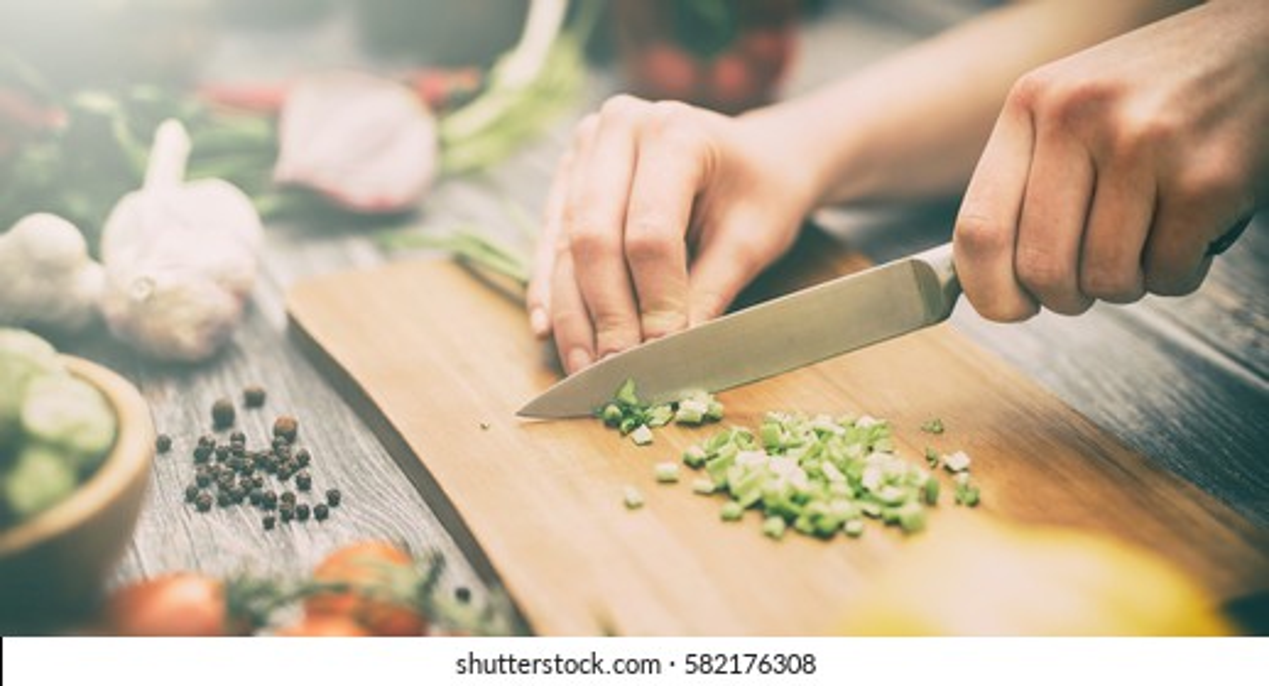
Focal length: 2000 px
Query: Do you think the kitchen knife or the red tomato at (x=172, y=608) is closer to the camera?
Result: the red tomato
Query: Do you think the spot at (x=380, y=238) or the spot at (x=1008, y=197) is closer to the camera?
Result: the spot at (x=1008, y=197)
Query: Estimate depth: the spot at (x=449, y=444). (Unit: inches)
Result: 24 inches
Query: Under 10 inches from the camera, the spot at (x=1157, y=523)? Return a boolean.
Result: false
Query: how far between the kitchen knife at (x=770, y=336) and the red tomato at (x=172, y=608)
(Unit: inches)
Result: 8 inches
